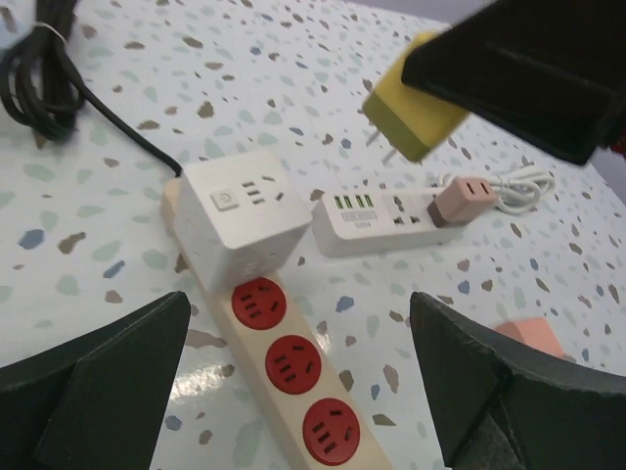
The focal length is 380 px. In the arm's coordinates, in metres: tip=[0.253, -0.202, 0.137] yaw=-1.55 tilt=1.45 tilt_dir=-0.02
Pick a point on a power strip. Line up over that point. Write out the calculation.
Power strip: at (318, 426)
Spot straight below the gripper: (235, 381)
Error right in the image: about 0.046 m
Error up in the image: about -0.029 m
Image right, in the arm's axes = (cos(yaw), sin(yaw)) = (cos(-1.55), sin(-1.55)) = (0.021, -1.000)
Image up, in the arm's axes = (-sin(yaw), cos(yaw)) = (1.000, 0.021)
Move = error right * image right + error up * image up = 0.046 * (0.021, -1.000) + (-0.029) * (1.000, 0.021) = (-0.028, -0.047) m
New position = tip + move = (0.253, -0.202) + (-0.028, -0.047) = (0.225, -0.249) m
Length of the move = sqrt((-0.028)^2 + (-0.047)^2) = 0.055 m
Lined up already (within 0.02 m)? 0.055 >= 0.02, so no
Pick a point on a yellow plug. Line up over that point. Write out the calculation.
Yellow plug: at (414, 119)
Spot straight below the gripper: (235, 381)
Error right in the image: about 0.041 m
Error up in the image: about 0.080 m
Image right, in the arm's axes = (cos(yaw), sin(yaw)) = (cos(-1.55), sin(-1.55)) = (0.021, -1.000)
Image up, in the arm's axes = (-sin(yaw), cos(yaw)) = (1.000, 0.021)
Move = error right * image right + error up * image up = 0.041 * (0.021, -1.000) + 0.080 * (1.000, 0.021) = (0.081, -0.039) m
New position = tip + move = (0.253, -0.202) + (0.081, -0.039) = (0.334, -0.241) m
Length of the move = sqrt(0.081^2 + (-0.039)^2) = 0.090 m
Lined up already (within 0.02 m)? 0.090 >= 0.02, so no
